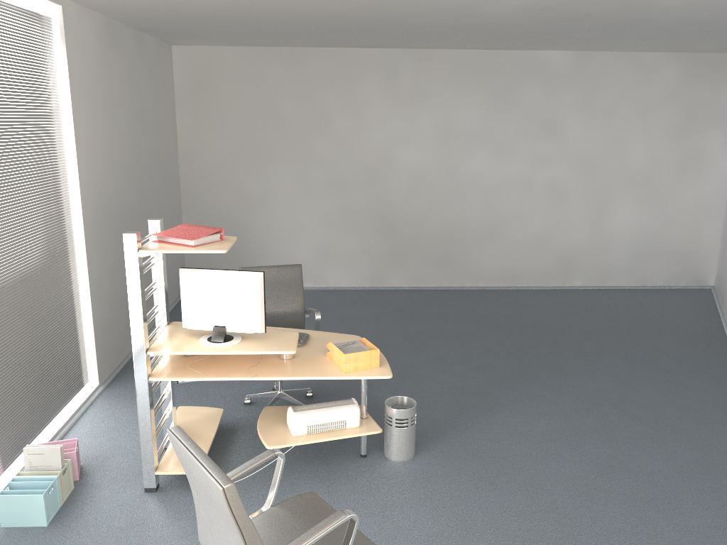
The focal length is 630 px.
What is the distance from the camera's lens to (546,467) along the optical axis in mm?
4060

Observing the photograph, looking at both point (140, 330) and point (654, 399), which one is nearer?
point (140, 330)

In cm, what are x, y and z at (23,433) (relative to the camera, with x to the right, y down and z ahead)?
(-217, 103, 403)

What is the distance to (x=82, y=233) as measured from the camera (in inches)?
190

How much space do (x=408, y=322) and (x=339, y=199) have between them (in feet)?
6.47

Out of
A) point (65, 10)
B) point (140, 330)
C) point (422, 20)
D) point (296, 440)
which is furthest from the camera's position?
point (422, 20)

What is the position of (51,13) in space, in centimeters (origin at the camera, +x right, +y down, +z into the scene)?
(-221, -183, 445)

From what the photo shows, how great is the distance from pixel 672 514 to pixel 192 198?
623 cm

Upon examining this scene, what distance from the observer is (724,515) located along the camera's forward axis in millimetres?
3580

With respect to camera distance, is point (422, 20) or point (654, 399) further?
point (422, 20)

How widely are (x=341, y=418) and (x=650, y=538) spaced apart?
1833 millimetres

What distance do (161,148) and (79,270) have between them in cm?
249

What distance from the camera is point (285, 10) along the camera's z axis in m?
4.96

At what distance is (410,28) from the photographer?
5872mm

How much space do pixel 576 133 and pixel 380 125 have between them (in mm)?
2455

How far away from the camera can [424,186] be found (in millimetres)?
7958

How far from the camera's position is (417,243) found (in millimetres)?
8134

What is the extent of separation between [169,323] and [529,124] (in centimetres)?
549

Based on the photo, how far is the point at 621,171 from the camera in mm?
8023

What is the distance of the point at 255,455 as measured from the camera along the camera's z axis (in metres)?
4.17

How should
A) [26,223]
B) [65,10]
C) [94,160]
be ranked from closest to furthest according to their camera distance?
1. [26,223]
2. [65,10]
3. [94,160]

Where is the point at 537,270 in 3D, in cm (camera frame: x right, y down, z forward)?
(229, -3, 829)
